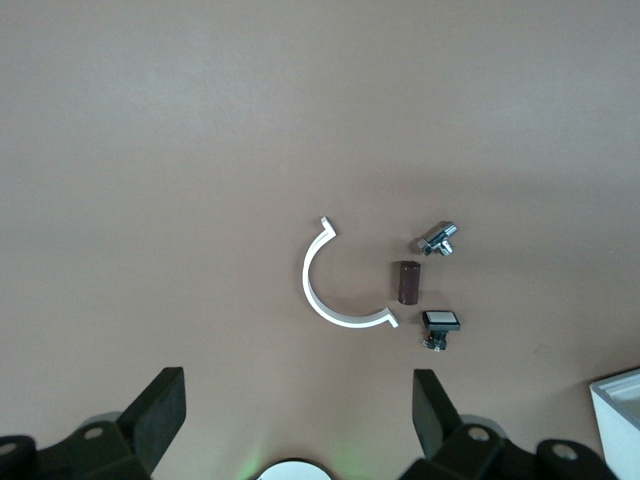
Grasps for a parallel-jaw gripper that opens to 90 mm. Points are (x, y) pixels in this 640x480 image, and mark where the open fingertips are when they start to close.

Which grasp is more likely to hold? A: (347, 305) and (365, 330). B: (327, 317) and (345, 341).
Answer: A

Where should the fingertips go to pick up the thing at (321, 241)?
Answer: [[307, 304], [324, 293]]

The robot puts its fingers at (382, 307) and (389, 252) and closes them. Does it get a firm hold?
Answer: No

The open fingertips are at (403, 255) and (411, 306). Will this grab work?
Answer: Yes

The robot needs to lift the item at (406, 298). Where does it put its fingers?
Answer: [[391, 280], [422, 281]]

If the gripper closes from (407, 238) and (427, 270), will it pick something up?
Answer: No

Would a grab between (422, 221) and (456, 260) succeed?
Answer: Yes

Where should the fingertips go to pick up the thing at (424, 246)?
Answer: [[429, 225], [449, 256]]

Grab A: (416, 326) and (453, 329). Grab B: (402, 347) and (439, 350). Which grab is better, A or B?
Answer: A

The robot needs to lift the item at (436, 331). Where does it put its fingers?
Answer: [[411, 323], [466, 319]]

